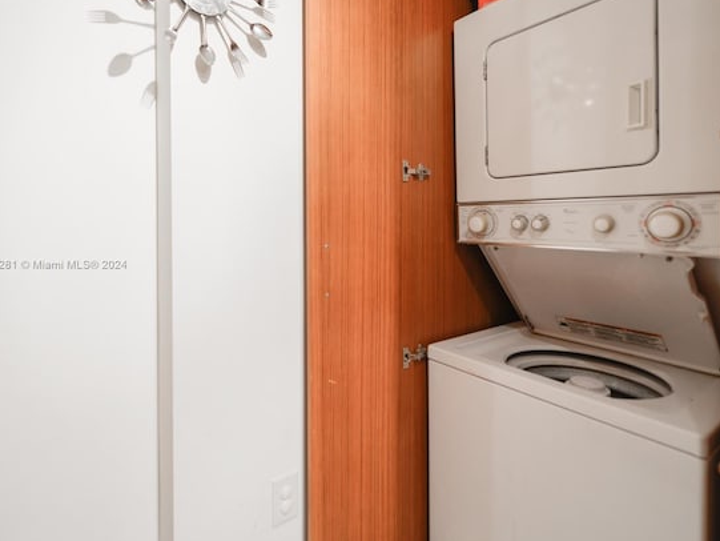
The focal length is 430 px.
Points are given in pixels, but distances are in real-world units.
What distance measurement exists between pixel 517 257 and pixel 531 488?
2.62ft

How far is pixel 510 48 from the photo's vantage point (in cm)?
147

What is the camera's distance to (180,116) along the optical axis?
124cm

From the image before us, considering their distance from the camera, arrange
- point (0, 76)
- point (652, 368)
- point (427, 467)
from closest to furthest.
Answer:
1. point (0, 76)
2. point (652, 368)
3. point (427, 467)

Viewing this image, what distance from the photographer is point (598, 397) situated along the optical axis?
1155mm

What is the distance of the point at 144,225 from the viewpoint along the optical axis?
1.25m

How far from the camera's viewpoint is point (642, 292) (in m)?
1.37

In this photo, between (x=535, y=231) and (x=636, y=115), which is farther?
(x=535, y=231)

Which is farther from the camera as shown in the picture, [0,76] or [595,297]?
[595,297]

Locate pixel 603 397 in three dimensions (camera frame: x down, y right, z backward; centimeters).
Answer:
(35, 68, -115)

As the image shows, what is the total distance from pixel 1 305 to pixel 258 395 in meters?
0.72

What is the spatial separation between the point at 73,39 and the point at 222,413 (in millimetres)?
1113

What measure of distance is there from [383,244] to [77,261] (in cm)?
94

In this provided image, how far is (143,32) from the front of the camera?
1208mm

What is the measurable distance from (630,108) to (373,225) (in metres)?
0.88

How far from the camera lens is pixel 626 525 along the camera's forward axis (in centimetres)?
108

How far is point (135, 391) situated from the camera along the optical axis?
126 cm

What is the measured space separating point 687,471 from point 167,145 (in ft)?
5.19

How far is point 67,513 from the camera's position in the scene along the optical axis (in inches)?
47.3

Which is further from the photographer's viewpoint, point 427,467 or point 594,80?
point 427,467

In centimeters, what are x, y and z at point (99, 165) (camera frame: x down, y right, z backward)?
(-28, -70, -118)

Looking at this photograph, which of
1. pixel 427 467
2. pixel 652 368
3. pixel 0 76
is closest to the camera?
pixel 0 76

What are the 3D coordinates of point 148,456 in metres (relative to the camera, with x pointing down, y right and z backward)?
(0.54, -0.61, -1.29)
